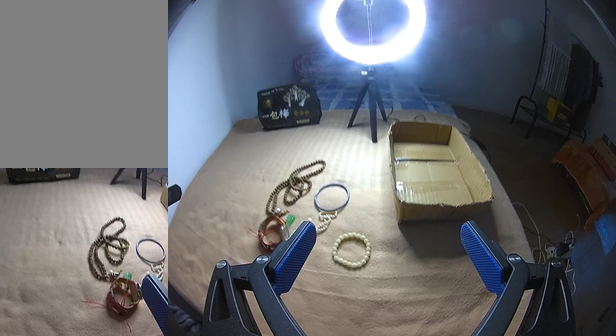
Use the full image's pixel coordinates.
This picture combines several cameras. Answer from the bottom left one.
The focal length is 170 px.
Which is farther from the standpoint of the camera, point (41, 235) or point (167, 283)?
point (41, 235)

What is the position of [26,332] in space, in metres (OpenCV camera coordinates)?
(-0.088, 0.132, 0.245)

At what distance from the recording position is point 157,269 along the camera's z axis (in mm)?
339

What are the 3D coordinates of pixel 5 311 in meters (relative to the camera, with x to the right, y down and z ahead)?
(-0.127, 0.105, 0.261)

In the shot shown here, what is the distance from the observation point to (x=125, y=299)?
0.295 metres

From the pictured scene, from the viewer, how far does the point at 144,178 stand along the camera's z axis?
48.1cm

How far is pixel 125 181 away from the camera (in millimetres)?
561

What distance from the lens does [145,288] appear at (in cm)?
10.9

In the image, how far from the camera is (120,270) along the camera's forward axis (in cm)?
33.2

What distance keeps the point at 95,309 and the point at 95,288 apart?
40 millimetres

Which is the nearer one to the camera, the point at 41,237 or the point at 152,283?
the point at 152,283

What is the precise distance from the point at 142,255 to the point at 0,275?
0.290 metres

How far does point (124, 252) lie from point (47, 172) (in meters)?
0.342

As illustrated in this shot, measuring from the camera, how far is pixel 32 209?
42.4 centimetres

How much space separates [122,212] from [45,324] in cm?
33.5

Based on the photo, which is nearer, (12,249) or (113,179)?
(12,249)

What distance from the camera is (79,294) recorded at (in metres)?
0.296
